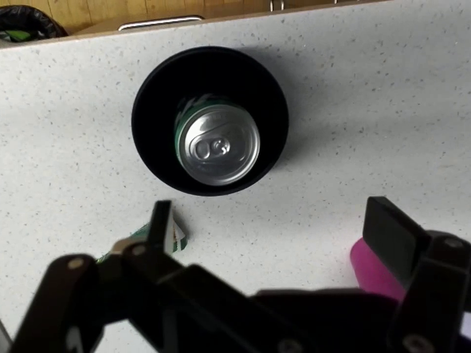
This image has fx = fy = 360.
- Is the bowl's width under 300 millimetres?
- yes
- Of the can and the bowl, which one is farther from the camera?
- the bowl
